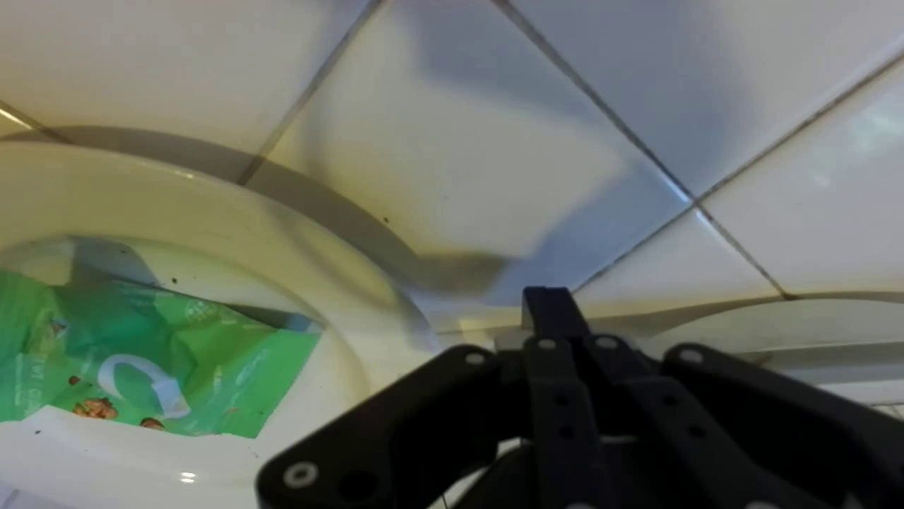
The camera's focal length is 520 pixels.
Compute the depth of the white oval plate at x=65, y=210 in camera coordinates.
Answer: 14.1cm
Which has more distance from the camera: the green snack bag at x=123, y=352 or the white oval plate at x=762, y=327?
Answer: The white oval plate
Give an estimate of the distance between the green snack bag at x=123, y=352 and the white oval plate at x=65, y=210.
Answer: 4.3cm
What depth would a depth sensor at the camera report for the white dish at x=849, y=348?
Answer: 17.2cm
